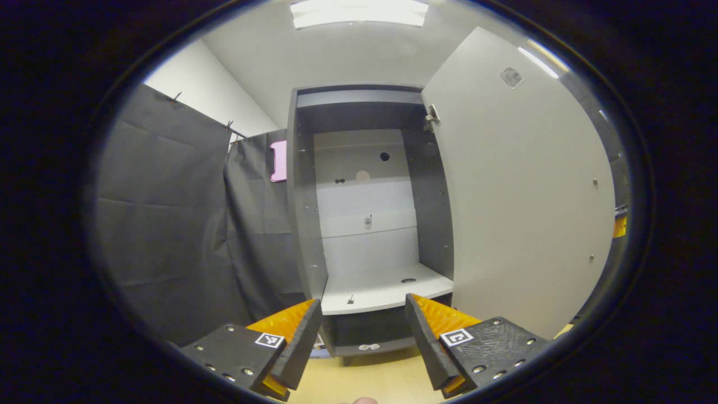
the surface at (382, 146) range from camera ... 28.1 inches.
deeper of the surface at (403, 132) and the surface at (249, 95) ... The surface at (249, 95).
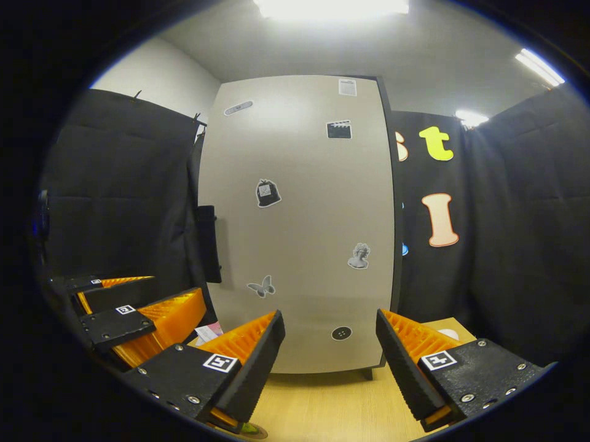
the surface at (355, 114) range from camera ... 9.3 inches.
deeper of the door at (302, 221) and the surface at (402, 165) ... The surface at (402, 165).
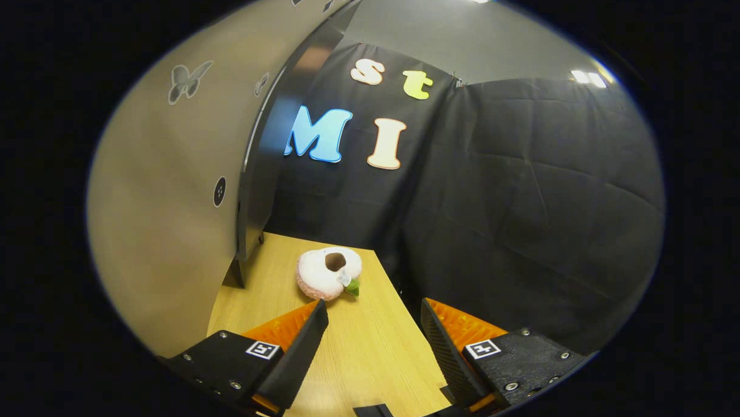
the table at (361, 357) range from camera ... 11.3 inches.
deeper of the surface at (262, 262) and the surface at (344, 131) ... The surface at (344, 131).
